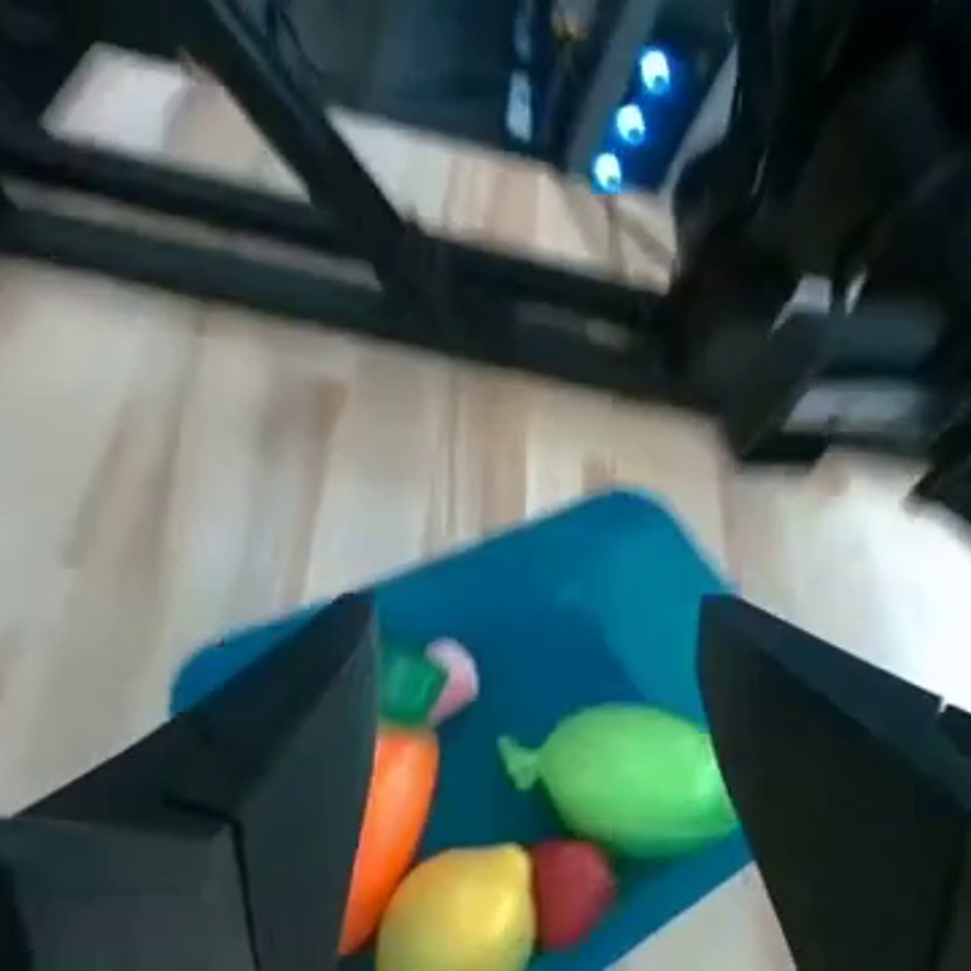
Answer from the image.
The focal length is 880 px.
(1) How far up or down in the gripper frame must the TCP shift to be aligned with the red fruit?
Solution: Down: 147 mm.
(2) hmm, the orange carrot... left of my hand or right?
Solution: Left.
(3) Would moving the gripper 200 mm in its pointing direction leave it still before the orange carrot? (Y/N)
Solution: N.
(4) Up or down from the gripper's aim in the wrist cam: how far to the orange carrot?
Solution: Down: 114 mm.
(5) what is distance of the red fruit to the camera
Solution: 266 mm.
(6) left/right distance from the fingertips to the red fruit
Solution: Right: 18 mm.
